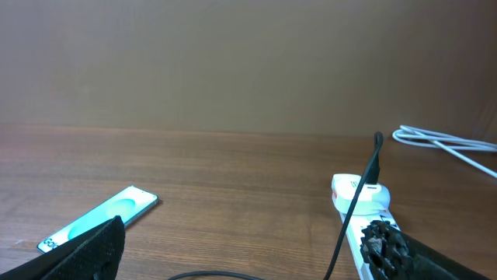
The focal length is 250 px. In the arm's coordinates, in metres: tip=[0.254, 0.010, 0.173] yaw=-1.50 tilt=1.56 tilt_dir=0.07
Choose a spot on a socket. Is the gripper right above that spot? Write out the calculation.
Socket: at (360, 200)
Going straight down, the gripper lands: below the picture
Error right in the picture ≈ 0.149 m
Error up in the picture ≈ 0.188 m
Picture right, in the arm's axes = (cos(yaw), sin(yaw)) = (cos(-1.50), sin(-1.50)) = (0.071, -0.997)
Picture up, in the arm's axes = (-sin(yaw), cos(yaw)) = (0.997, 0.071)
Move = error right * picture right + error up * picture up = 0.149 * (0.071, -0.997) + 0.188 * (0.997, 0.071) = (0.198, -0.135) m
New position = tip + move = (0.254, 0.010) + (0.198, -0.135) = (0.452, -0.125) m
Length of the move = sqrt(0.198^2 + (-0.135)^2) = 0.240 m
Lined up (within 0.02 m)? 0.240 >= 0.02, so no
